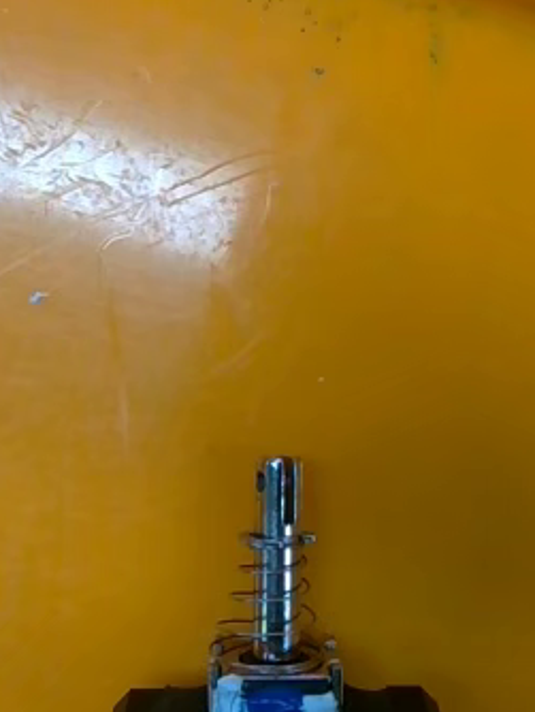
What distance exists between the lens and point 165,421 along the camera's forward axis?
108 millimetres

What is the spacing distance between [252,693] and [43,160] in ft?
0.230

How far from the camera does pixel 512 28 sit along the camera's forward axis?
10.9 centimetres

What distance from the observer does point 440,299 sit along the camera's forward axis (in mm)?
108

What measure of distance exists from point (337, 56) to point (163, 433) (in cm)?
5.4

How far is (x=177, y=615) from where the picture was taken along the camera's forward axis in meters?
0.108

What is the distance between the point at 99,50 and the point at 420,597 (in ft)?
0.269

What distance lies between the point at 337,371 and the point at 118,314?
0.095ft

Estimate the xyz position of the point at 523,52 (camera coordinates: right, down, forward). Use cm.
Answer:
(3.4, -4.0, 10.9)

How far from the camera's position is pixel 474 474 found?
0.354 ft

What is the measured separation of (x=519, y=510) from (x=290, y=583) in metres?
0.031

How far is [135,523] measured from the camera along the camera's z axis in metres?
0.108

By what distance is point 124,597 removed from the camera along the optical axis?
108mm

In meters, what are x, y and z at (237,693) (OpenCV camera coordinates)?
(-0.003, 0.038, 0.096)

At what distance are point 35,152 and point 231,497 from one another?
0.051 metres

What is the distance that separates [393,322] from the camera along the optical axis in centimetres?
10.8

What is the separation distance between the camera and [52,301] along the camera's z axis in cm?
10.8

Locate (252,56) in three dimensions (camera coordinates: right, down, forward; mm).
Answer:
(-2, -39, 108)
